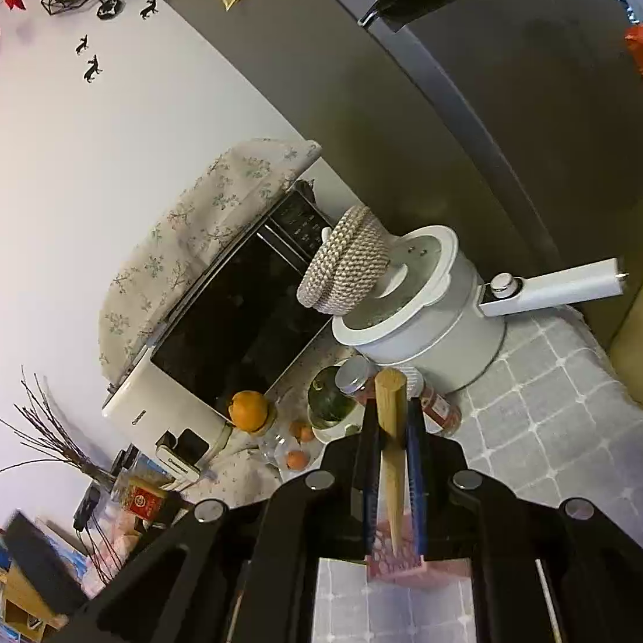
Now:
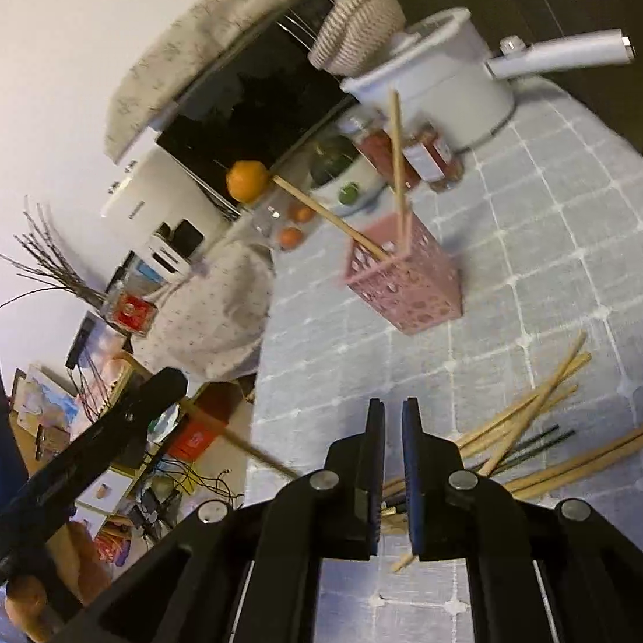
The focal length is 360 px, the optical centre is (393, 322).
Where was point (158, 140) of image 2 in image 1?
[153, 358]
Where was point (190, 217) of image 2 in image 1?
[193, 426]
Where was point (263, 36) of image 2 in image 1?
[244, 249]
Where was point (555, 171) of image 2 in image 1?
[549, 427]
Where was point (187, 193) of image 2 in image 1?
[187, 404]
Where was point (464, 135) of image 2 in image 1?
[458, 379]
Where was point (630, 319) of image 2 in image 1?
hidden
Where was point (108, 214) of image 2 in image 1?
[110, 415]
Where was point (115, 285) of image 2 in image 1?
[121, 471]
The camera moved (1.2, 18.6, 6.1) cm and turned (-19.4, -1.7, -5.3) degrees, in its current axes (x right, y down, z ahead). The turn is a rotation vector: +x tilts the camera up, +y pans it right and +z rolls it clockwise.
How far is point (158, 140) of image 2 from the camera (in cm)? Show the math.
Same point in image 1: (153, 358)
Lens distortion: too large to triangulate
Depth ≈ 52.4 cm
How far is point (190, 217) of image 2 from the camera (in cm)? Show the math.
Same point in image 1: (193, 426)
Lens distortion: too large to triangulate
Depth ≈ 70.4 cm
